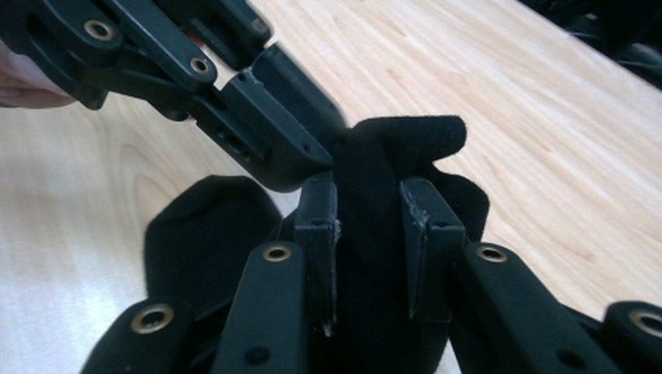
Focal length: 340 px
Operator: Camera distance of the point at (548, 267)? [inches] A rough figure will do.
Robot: 9 in, roughly.
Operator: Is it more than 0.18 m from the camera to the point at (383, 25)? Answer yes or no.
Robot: yes
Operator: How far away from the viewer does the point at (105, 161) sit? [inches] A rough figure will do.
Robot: It's 9 in away.
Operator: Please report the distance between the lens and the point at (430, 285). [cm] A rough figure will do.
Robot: It's roughly 8 cm from the lens.
